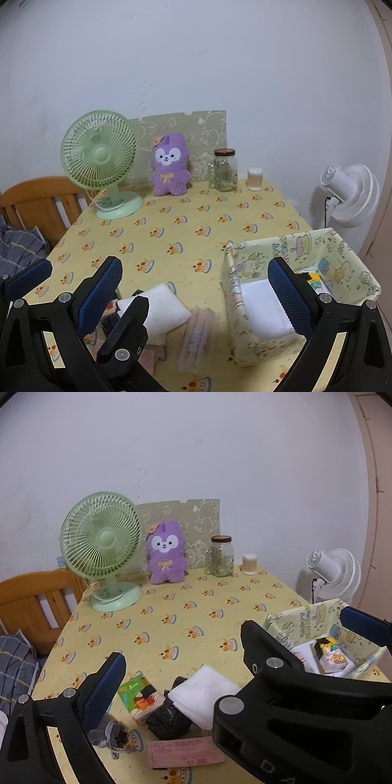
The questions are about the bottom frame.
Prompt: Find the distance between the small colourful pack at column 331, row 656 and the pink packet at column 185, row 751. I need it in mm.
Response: It's about 275 mm.

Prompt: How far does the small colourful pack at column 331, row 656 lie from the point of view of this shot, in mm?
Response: That's 242 mm.

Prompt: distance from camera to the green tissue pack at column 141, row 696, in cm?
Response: It's 22.5 cm away.

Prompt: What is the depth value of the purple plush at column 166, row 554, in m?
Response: 0.602 m or so.

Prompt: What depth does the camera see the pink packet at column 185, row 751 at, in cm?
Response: I'd estimate 15.6 cm.

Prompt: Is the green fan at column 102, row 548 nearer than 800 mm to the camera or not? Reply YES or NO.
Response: YES

